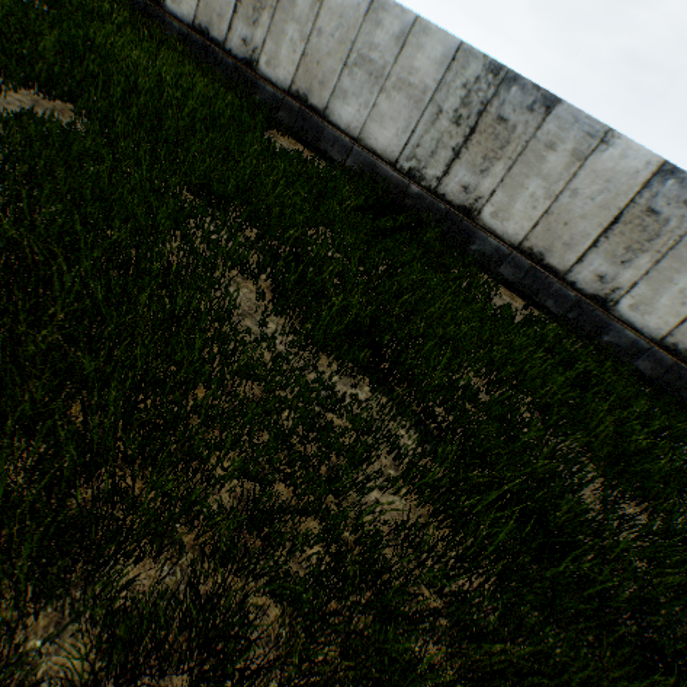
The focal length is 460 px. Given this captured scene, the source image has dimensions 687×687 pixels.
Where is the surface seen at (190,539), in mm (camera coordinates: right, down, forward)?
(-1073, 1376, 3150)

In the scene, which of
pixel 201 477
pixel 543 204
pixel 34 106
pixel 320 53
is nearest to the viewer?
pixel 201 477

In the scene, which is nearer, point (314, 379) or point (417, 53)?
point (314, 379)

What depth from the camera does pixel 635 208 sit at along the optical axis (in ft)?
33.4

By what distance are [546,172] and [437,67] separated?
3453 millimetres

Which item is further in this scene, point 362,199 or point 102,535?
point 362,199

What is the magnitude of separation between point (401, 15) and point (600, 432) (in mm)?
10004

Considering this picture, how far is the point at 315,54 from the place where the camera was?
12099 millimetres

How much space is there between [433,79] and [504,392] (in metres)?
8.24

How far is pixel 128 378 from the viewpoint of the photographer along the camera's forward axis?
3527 mm

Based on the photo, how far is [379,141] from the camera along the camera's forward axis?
1206 cm

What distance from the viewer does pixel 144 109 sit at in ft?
28.5

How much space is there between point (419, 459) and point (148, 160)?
583 cm

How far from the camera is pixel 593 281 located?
10926mm

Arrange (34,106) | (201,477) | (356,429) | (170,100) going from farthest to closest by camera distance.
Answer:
(170,100)
(34,106)
(356,429)
(201,477)

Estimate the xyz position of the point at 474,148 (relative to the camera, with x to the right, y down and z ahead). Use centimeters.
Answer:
(300, -450, 1117)

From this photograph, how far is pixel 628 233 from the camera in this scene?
34.0 ft

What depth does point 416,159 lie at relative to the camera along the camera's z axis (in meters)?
11.8

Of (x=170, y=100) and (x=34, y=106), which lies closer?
(x=34, y=106)

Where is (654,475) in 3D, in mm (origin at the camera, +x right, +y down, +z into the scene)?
(4524, 1951, 7008)

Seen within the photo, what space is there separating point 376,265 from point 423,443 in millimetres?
4150

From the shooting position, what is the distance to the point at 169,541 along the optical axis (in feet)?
10.1

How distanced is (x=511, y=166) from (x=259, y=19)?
304 inches
